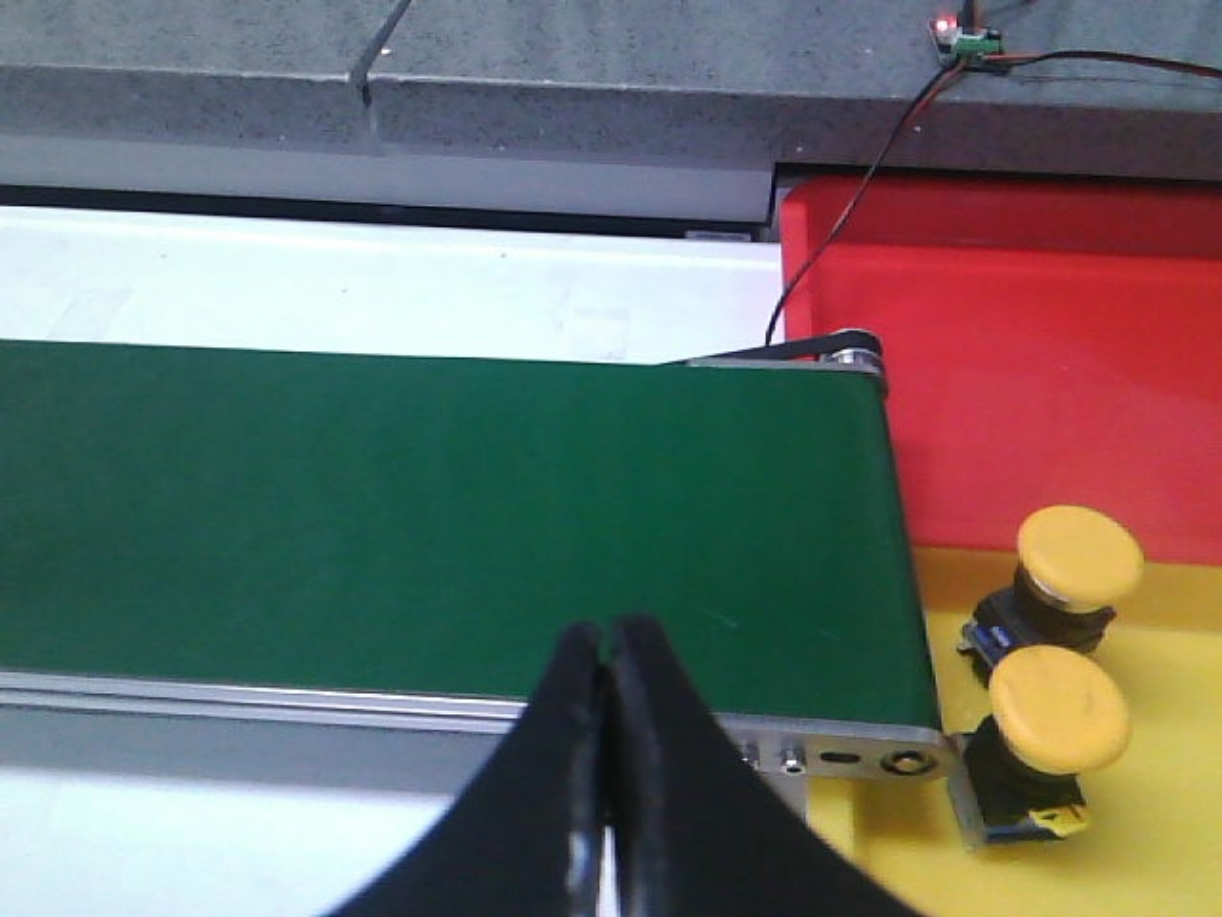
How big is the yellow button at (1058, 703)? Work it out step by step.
Actual size ≈ 3.6 cm
Endpoints: (1047, 644), (1072, 772)
Apparent size = sqrt((1072 - 1047)^2 + (772 - 644)^2) = 130 px
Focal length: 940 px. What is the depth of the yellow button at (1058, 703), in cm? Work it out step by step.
Distance = focal length * actual size / apparent size = 940 * 3.6 / 130 = 26.0 cm
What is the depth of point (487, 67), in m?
0.491
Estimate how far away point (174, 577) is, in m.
0.311
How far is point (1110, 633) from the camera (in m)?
0.367
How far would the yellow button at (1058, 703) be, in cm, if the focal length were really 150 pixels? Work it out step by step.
Distance = focal length * actual size / apparent size = 150 * 3.6 / 130 = 4.2 cm
